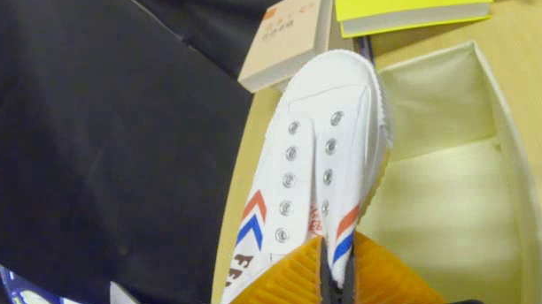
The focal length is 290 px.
[INFO] the spot at pixel (287,29) depth from viewpoint: 0.495 meters
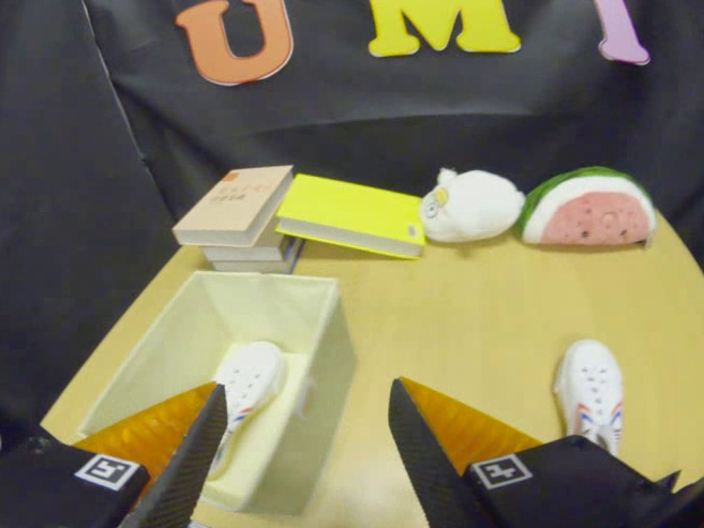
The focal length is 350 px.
[INFO] the spot at pixel (541,334) depth from viewpoint: 0.430 meters
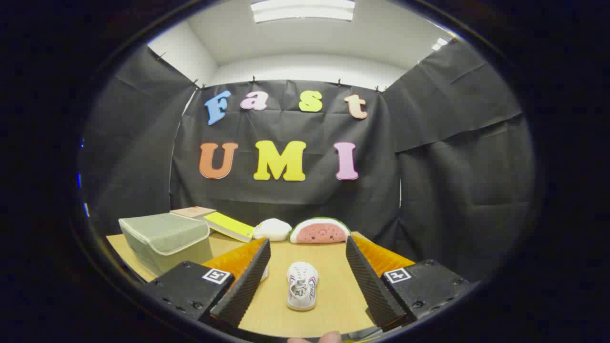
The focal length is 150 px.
[INFO] the spot at pixel (331,175) depth from viewpoint: 1.024 meters
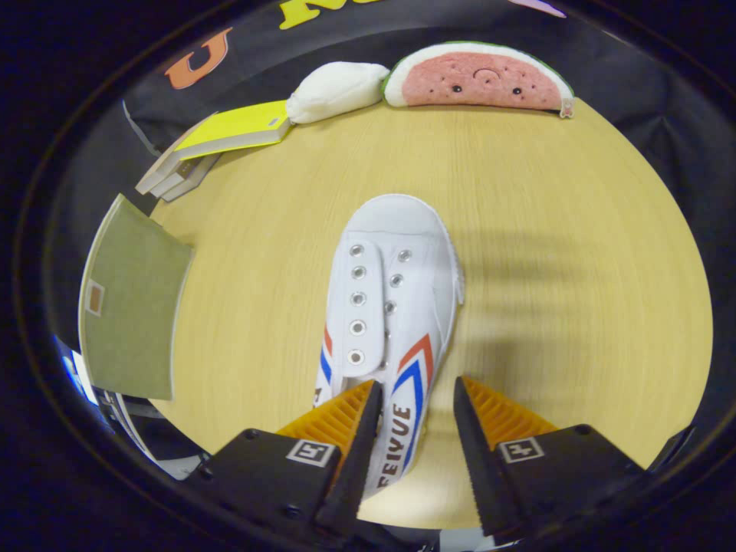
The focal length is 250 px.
[INFO] the spot at pixel (241,285) depth from viewpoint: 0.253 meters
